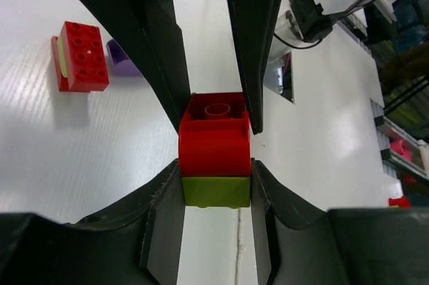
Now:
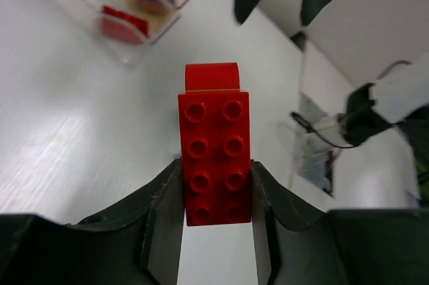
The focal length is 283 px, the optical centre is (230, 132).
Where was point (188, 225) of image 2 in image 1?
moved
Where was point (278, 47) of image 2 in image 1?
out of view
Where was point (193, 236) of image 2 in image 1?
[136, 136]
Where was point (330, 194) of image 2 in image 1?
[291, 100]
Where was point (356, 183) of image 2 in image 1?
[317, 90]
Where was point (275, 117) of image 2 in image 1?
[221, 22]
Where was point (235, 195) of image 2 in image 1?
moved
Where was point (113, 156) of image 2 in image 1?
[23, 54]
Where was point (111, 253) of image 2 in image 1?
on the gripper
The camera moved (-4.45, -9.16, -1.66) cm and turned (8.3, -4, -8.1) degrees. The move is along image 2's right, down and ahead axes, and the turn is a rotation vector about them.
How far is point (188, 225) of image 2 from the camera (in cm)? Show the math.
In image 1: it moved, so can't triangulate
Estimated depth ≈ 13.4 cm
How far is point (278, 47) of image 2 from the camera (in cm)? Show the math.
In image 1: out of view, so can't triangulate
Estimated depth ≈ 64.7 cm
